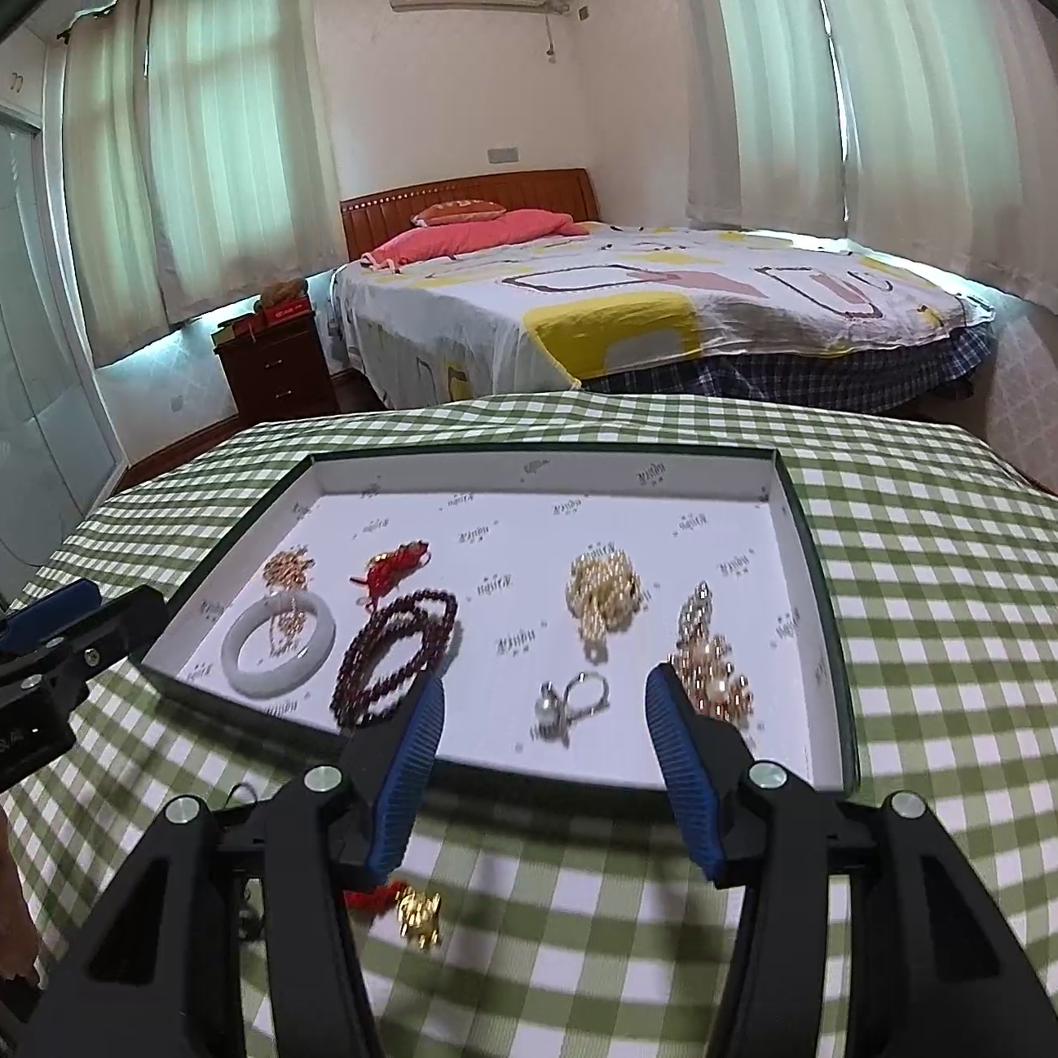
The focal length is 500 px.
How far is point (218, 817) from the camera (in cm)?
6.6
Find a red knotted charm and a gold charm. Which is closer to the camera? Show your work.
Red knotted charm: pixel (388, 566), depth ~ 26.7 cm
Gold charm: pixel (420, 912), depth ~ 13.2 cm
Comparison: 13.2 < 26.7
Closer to the camera: gold charm
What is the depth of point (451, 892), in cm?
14.2
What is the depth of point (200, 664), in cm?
23.5
